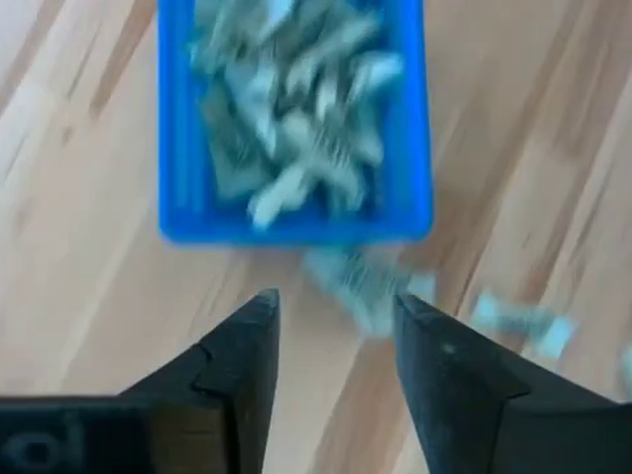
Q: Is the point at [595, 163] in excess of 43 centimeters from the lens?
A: no
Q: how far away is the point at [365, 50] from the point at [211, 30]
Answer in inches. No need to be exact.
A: Looks like 3 inches.
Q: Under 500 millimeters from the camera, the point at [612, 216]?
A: yes
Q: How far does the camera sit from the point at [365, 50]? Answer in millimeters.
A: Roughly 212 millimeters.
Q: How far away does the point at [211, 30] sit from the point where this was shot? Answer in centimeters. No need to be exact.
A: About 20 centimeters from the camera.
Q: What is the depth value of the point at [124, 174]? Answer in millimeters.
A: Its depth is about 221 millimeters.
